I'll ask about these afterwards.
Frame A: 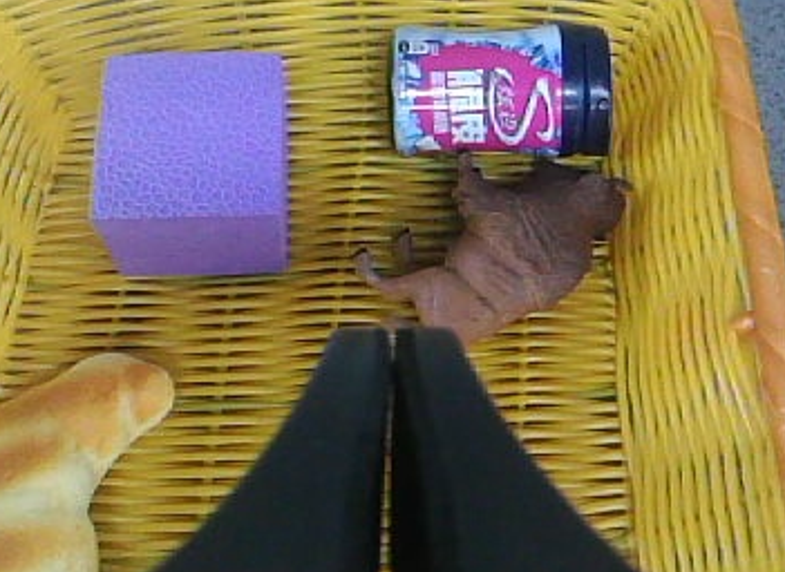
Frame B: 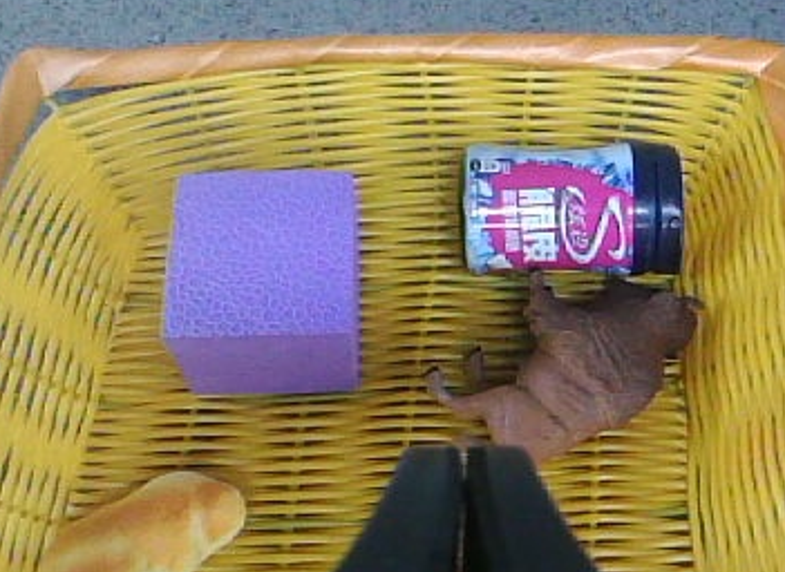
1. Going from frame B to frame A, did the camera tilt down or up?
down
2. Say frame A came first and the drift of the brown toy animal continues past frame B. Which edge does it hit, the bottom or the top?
the bottom
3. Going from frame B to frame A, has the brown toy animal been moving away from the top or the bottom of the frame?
the bottom
